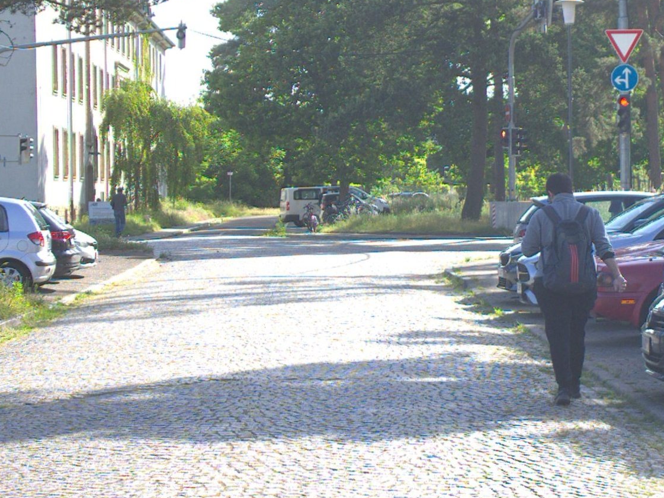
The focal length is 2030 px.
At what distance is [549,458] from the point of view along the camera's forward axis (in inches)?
466

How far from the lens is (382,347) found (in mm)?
19665

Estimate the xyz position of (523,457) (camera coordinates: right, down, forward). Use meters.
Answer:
(1.10, 1.19, 11.69)

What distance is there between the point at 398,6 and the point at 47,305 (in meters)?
45.6

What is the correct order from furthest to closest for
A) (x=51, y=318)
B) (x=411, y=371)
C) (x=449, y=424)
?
(x=51, y=318) → (x=411, y=371) → (x=449, y=424)

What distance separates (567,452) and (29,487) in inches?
131

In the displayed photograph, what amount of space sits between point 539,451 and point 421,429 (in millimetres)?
1120

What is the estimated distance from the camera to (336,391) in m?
15.3

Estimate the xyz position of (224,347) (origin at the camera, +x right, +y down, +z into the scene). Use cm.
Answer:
(-103, 94, 1938)

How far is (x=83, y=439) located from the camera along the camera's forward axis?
12551mm

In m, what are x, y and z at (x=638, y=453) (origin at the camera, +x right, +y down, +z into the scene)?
(1.86, 1.24, 12.34)

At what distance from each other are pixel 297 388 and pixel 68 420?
8.12ft

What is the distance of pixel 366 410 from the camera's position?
45.9 feet

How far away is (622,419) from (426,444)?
95.5 inches

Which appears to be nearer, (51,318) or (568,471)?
(568,471)

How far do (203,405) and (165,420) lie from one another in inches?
29.8

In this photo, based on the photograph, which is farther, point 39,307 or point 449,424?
point 39,307

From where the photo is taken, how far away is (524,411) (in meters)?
14.2

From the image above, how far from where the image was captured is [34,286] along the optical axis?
26.0 m

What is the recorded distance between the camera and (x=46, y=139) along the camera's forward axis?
226 ft

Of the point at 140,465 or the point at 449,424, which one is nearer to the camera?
the point at 140,465

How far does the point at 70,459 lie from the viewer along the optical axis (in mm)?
11581

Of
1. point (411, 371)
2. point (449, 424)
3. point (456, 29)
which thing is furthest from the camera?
point (456, 29)
